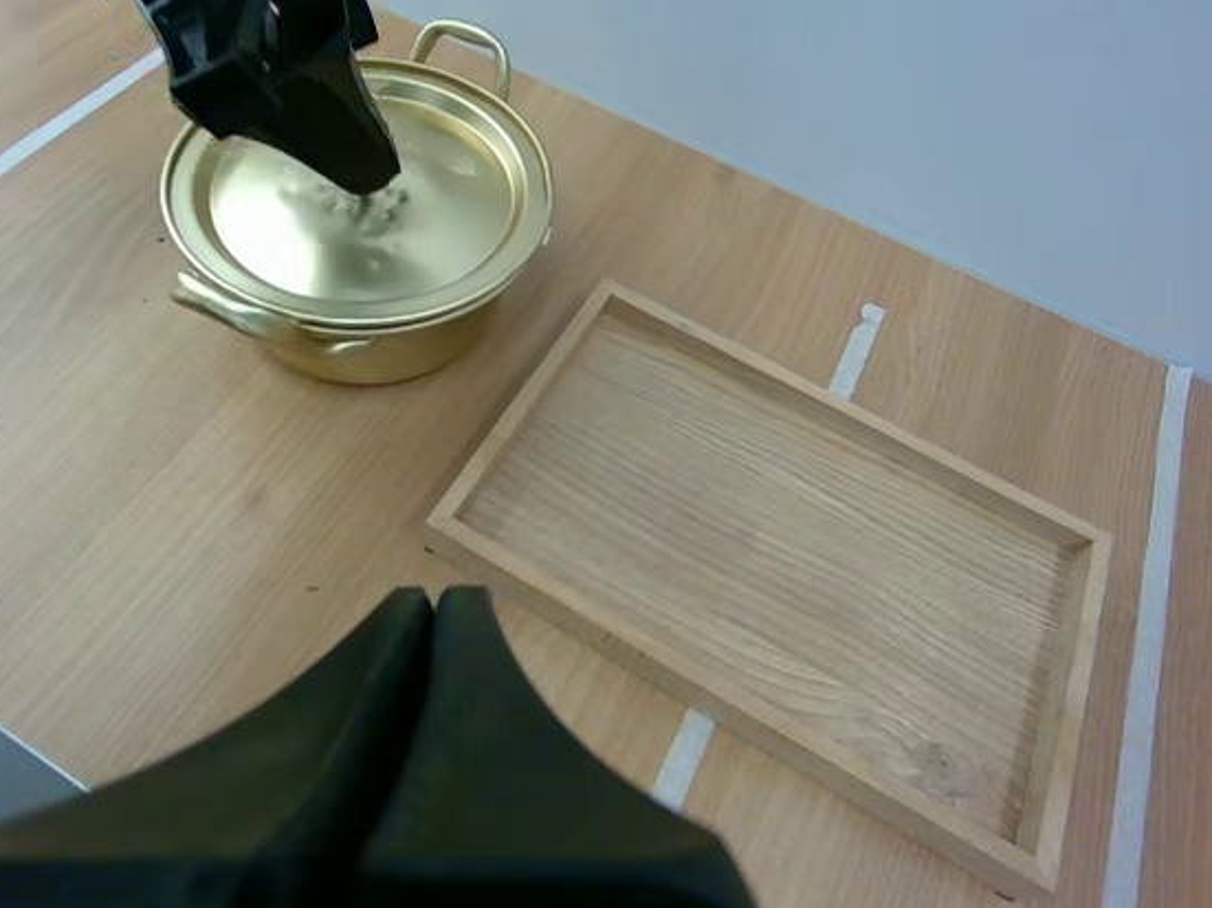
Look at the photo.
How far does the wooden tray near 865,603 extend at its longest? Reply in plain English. That's around 259 mm.
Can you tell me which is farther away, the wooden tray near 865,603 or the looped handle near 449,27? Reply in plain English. It's the looped handle.
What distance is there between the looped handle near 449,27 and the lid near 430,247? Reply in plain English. That's roughly 134 mm.
